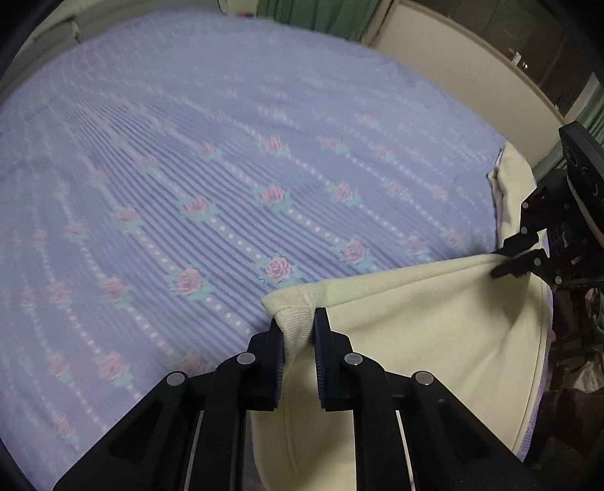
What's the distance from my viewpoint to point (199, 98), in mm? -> Roughly 236 mm.
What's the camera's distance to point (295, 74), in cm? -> Estimated at 30.6 cm.
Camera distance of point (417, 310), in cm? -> 15.2 cm from the camera.
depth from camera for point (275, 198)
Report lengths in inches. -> The depth is 7.4 in.
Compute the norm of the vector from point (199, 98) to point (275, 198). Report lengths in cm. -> Straight line: 20.8 cm.
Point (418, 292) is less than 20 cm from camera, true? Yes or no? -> Yes.
